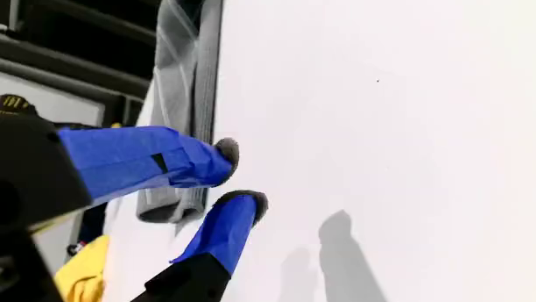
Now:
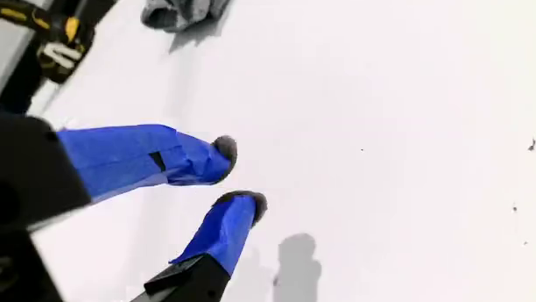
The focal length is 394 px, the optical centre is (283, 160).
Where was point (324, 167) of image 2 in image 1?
[341, 122]
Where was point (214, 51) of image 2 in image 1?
[224, 85]
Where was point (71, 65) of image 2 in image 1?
hidden
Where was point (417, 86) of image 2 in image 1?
[401, 0]
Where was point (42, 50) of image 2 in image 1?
hidden
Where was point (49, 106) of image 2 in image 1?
[115, 207]
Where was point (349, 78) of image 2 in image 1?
[339, 33]
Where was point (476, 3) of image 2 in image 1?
out of view
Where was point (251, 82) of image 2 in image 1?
[260, 89]
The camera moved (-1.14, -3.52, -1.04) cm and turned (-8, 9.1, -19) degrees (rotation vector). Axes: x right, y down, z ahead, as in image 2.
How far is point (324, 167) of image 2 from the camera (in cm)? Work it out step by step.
Match in image 1: (341, 122)
Lens distortion: small
With the camera's turn undone = (341, 122) rotated by (8, -9.1, 19) degrees = (298, 78)
Shift in y = 78 - 167 = -89 px
Pixels from centre = 78 - 160 = -82 px
Depth = (focal length * move down - pixels from centre * move ahead) / shift = (394 * (-3.52) - (-82) * (-1.04)) / (-89) = (-1386.88 - 85.28) / (-89) = -1472.16 / (-89) = 16.5 cm
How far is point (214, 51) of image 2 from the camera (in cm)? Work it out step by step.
Match in image 1: (224, 85)
Lens distortion: small
With the camera's turn undone = (224, 85) rotated by (8, -9.1, 19) degrees = (195, -4)
Shift in y = -4 - 51 = -55 px
Pixels from centre = -4 - 160 = -164 px
Depth = (focal length * move down - pixels from centre * move ahead) / shift = (394 * (-3.52) - (-164) * (-1.04)) / (-55) = (-1386.88 - 170.56) / (-55) = -1557.44 / (-55) = 28.3 cm
